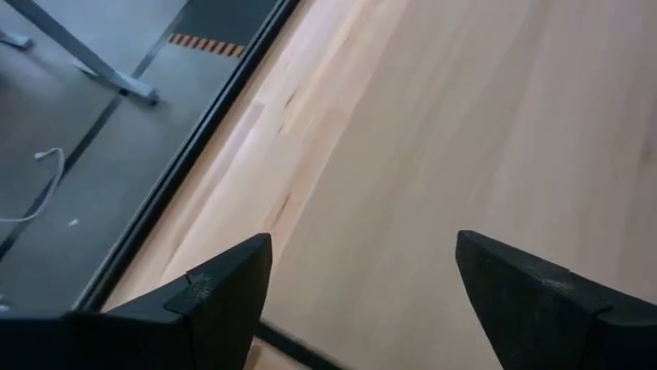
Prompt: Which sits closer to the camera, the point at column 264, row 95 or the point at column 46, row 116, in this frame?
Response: point at column 264, row 95

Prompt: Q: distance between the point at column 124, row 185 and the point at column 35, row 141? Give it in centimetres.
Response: 79

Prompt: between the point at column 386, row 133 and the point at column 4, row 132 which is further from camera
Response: point at column 4, row 132

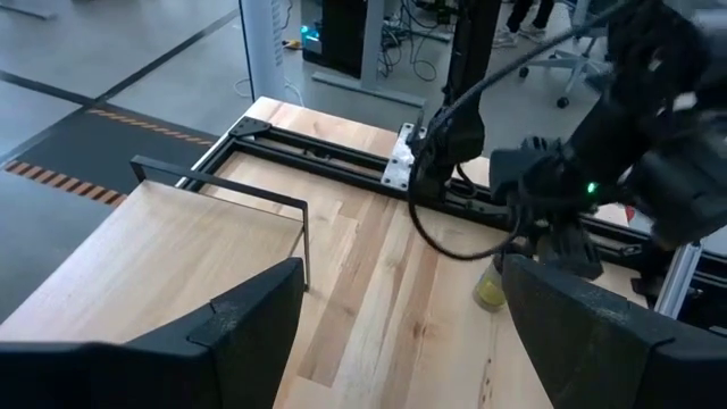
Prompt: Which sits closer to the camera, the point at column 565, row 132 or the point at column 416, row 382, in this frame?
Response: point at column 416, row 382

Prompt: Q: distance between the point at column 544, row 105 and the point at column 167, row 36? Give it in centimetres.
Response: 280

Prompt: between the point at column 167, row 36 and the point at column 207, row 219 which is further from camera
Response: point at column 167, row 36

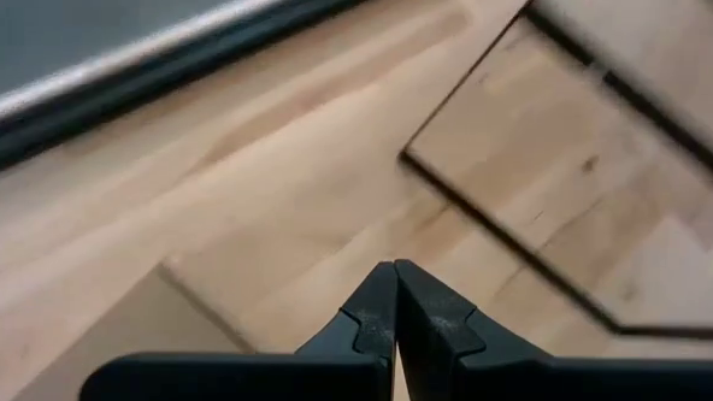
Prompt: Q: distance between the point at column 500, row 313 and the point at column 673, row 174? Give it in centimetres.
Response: 21

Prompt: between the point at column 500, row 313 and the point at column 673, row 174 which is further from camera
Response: point at column 673, row 174

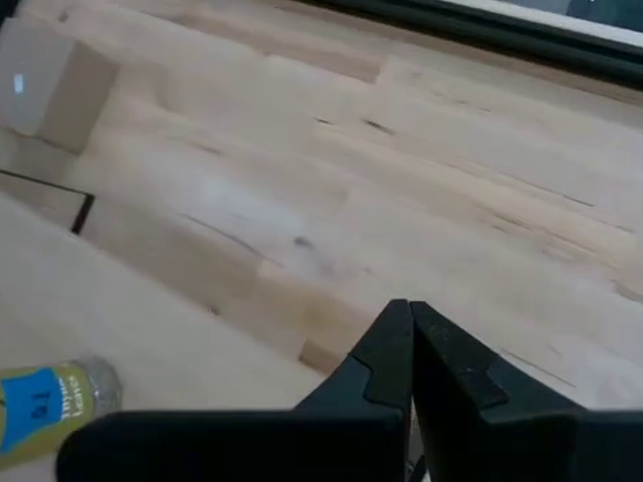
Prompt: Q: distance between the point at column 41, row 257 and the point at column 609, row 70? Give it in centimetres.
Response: 40

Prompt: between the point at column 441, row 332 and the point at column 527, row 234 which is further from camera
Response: point at column 527, row 234

